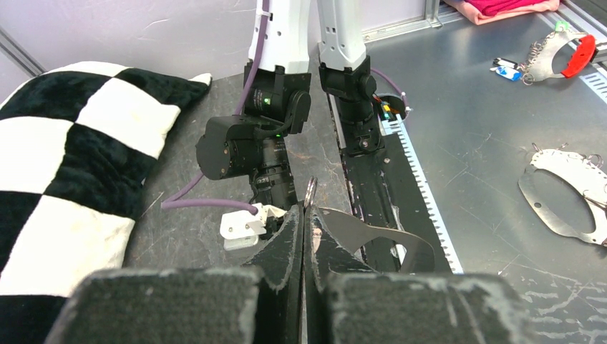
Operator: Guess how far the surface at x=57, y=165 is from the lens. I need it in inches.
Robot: About 19.7 in
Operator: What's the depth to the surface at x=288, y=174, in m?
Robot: About 0.402 m
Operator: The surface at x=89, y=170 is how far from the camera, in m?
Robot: About 0.524 m
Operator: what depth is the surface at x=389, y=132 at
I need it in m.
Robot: About 0.596 m
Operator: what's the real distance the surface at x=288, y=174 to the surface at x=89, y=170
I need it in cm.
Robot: About 36.9 cm
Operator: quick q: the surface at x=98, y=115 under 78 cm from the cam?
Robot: Yes
